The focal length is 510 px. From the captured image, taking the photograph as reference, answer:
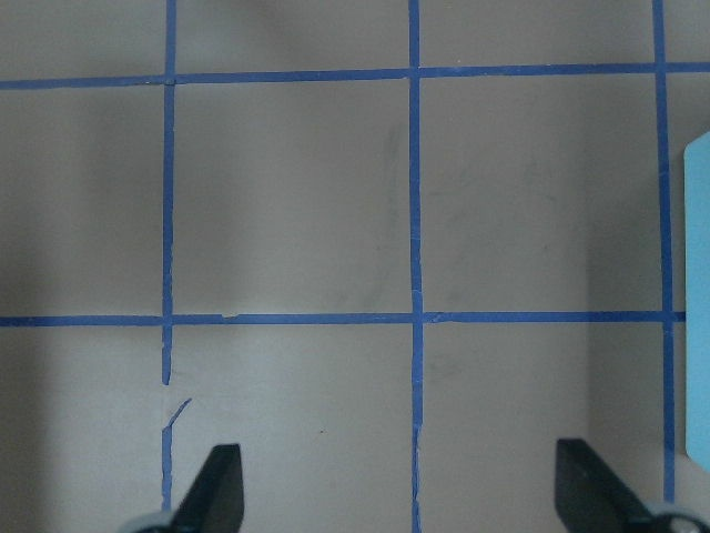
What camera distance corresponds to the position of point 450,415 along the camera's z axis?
0.50m

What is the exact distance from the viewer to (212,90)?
1.680 feet

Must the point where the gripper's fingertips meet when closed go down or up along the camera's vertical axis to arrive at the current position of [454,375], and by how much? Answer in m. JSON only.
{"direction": "down", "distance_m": 0.049}

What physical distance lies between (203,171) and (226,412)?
0.787ft

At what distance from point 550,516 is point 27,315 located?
55.5 cm

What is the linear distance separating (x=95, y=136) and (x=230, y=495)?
1.600 feet

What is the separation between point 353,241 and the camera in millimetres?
504

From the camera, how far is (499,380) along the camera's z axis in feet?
1.63

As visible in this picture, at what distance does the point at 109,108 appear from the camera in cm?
51.6

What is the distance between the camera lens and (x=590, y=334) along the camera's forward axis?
0.49 m

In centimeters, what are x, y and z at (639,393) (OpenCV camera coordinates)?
(26.6, 12.5, 49.0)

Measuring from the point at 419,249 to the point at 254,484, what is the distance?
282 mm

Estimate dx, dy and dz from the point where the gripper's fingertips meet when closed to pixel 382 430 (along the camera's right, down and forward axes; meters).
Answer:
(0.009, 0.103, 0.340)

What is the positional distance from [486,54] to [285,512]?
489mm

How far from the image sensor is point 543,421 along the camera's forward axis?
1.620 feet

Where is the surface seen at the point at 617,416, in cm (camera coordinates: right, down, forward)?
(24.5, 14.8, 49.1)

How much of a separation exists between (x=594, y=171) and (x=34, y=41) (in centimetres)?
57.6

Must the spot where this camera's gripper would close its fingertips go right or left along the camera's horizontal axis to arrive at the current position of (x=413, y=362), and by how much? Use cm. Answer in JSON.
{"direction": "right", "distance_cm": 3.9}

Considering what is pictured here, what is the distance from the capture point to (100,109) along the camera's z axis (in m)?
0.52

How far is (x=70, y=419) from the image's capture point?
51.3 centimetres

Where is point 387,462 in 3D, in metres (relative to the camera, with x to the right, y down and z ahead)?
(0.025, 0.194, 0.499)

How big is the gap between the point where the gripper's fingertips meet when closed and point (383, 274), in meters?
0.35
